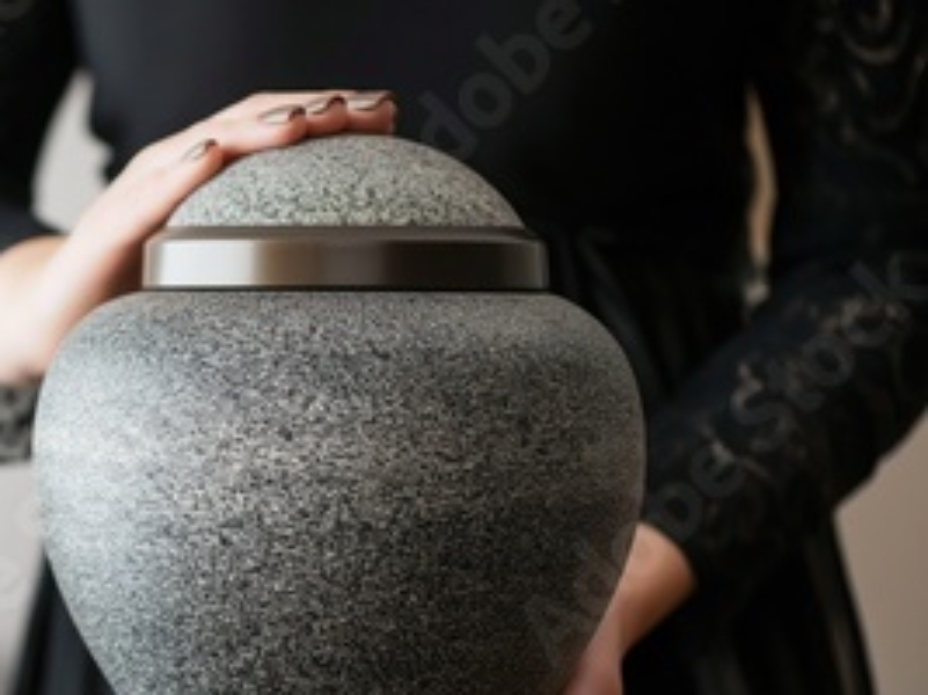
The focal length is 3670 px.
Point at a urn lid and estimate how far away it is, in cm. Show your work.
Position in the image: (349, 224)
Edges: (158, 234), (540, 241)
Size in the image = sqrt((540 - 158)^2 + (241 - 234)^2) = 382 px
True size ≈ 14.0 cm
Distance = focal length * true size / size in the image = 3670 * 14.0 / 382 = 134.5 cm
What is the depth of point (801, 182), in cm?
174.8
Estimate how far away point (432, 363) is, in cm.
129.9
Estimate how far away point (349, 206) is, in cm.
133.7
